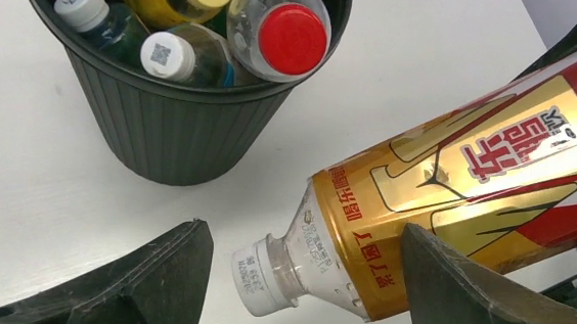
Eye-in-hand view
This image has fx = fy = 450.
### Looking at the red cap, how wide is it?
approximately 3.1 cm

